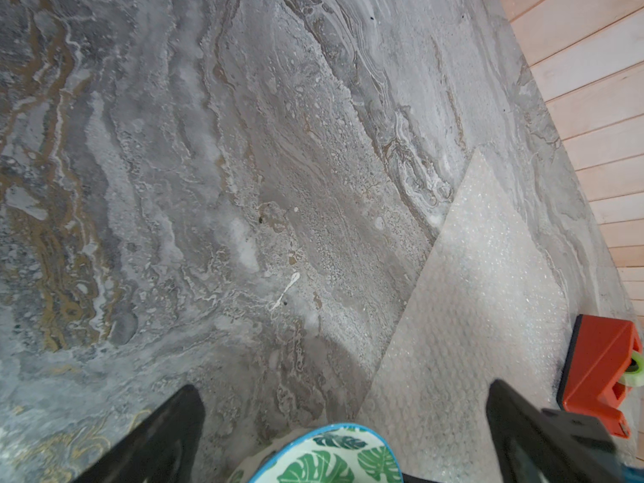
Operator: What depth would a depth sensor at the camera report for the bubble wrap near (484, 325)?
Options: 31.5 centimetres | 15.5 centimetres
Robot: 31.5 centimetres
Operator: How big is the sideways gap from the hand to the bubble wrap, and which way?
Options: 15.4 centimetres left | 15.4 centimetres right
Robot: 15.4 centimetres right
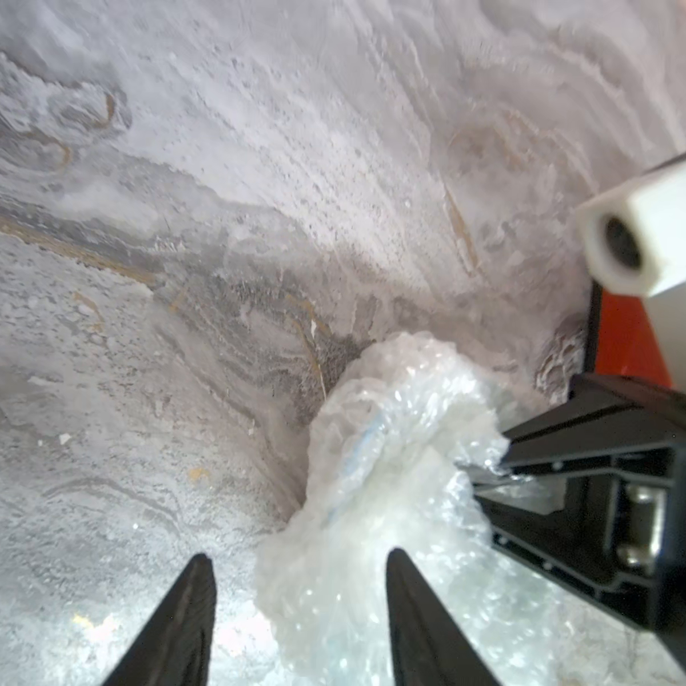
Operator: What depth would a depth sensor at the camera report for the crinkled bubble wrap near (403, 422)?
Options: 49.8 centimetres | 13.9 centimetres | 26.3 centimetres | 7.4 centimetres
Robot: 13.9 centimetres
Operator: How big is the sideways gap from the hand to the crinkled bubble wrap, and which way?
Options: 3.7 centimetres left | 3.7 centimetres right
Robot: 3.7 centimetres right
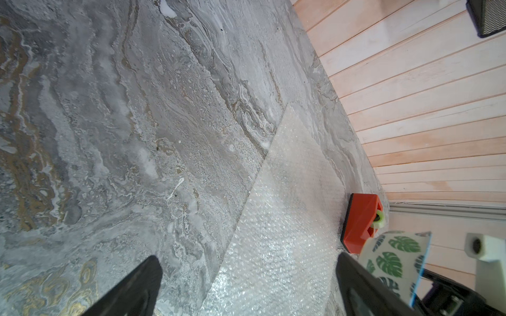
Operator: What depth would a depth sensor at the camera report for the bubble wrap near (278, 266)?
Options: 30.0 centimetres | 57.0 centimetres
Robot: 30.0 centimetres
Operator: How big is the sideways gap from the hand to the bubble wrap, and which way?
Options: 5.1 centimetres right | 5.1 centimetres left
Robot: 5.1 centimetres right
